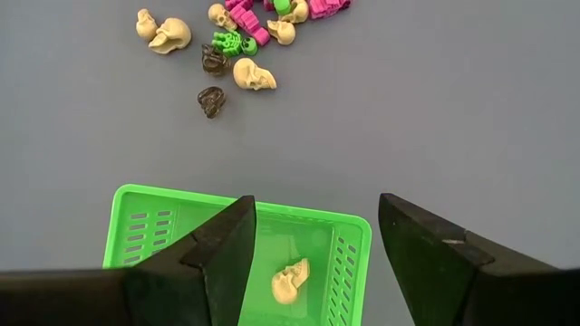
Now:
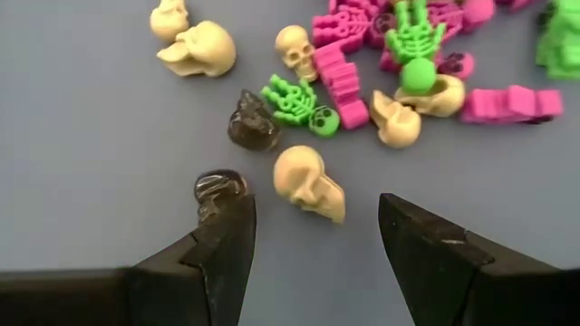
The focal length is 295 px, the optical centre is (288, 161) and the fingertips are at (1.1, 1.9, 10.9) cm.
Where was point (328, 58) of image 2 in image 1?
[238, 13]
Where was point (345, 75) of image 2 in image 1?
[249, 17]
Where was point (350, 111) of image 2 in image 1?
[259, 35]
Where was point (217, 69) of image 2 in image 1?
[184, 41]
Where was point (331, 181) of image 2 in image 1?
[262, 68]
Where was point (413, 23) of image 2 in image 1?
out of view
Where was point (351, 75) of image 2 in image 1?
[252, 16]
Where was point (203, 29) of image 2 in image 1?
[169, 22]
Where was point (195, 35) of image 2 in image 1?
[166, 27]
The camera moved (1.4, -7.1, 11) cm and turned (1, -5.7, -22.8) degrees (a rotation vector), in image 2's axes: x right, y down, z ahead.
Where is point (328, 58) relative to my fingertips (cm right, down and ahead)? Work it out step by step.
Match in image 1: (238, 13)
Lens distortion: too large to triangulate
Depth ≈ 11.7 cm
Right of the camera = (x - centre x) · depth / focal length = (328 - 288) · 11.7 / 295 = 1.6 cm
Down from the camera = (y - centre y) · depth / focal length = (58 - 161) · 11.7 / 295 = -4.1 cm
Offset = (right, down, depth) - fingertips = (1.6, -4.1, 11.7) - (1.1, 1.9, 10.9) = (0.5, -6.0, 0.8) cm
If I closed now, would that point be between the fingertips? no
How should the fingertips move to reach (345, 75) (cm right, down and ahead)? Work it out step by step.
Match in image 1: (249, 17)
Lens distortion: small
With the camera's turn undone = (249, 17) rotated by (-1, 5.7, 22.8) degrees = (335, 25)
Shift in y = 25 - 75 = -50 px
Pixels from centre = 25 - 161 = -136 px
Depth = (focal length · move down - pixels from centre · move ahead) / shift = (295 · (-7.1) - (-136) · 11) / (-50) = (-2094.5 - (-1496)) / (-50) = -598.5 / (-50) = 12.0 cm
Right of the camera = (x - centre x) · depth / focal length = (345 - 288) · 12.0 / 295 = 2.3 cm
Down from the camera = (y - centre y) · depth / focal length = (75 - 161) · 12.0 / 295 = -3.5 cm
Offset = (right, down, depth) - fingertips = (2.3, -3.5, 12.0) - (1.1, 1.9, 10.9) = (1.2, -5.4, 1.1) cm
If I closed now, would that point be between the fingertips? no
